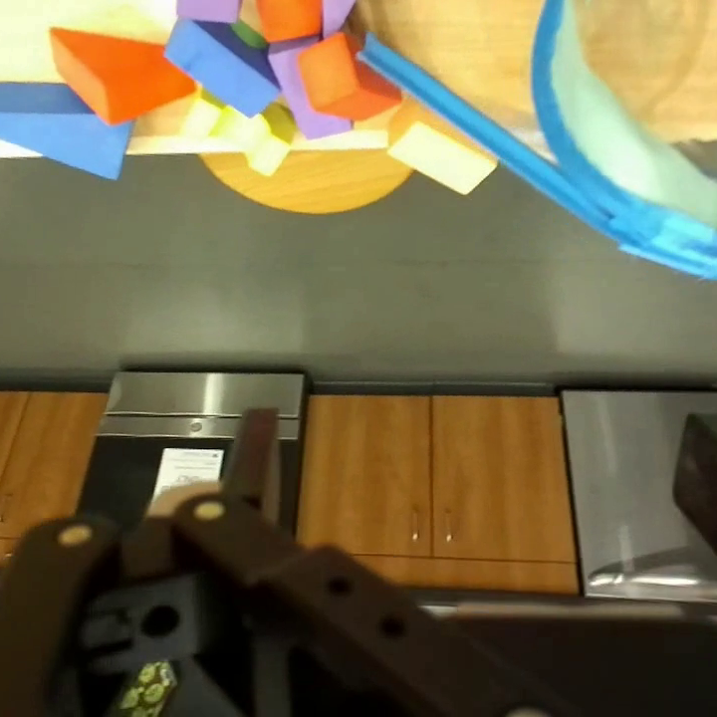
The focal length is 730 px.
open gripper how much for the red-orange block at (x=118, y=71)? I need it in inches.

2.4 inches

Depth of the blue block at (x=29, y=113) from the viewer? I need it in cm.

53.7 centimetres

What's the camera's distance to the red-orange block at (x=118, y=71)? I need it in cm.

50.3 centimetres

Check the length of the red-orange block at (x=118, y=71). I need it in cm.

9.5 centimetres

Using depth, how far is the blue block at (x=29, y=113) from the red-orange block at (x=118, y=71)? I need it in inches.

3.3 inches

